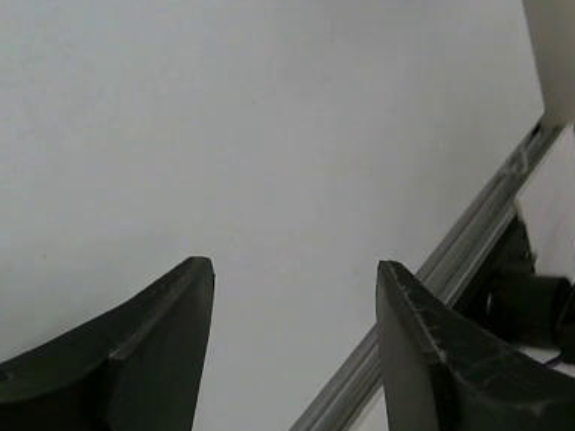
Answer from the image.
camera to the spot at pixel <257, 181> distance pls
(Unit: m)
0.305

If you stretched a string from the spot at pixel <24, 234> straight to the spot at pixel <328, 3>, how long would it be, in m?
0.222

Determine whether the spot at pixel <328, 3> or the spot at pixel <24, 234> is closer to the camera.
spot at pixel <24, 234>

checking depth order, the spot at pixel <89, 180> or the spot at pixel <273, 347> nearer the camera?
spot at pixel <89, 180>

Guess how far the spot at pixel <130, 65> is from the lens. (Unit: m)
0.251

